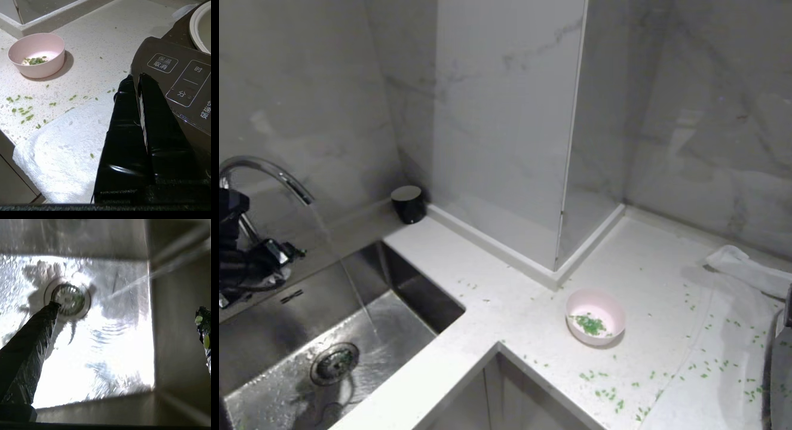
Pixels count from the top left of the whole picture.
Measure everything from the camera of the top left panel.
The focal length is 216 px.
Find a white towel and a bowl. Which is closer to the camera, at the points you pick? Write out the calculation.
White towel: at (65, 151), depth ≈ 33.0 cm
Bowl: at (37, 54), depth ≈ 50.4 cm
Compare the depths: 33.0 < 50.4
Closer to the camera: white towel
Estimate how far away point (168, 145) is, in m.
0.080
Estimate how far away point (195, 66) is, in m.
0.172
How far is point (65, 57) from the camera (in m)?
0.505
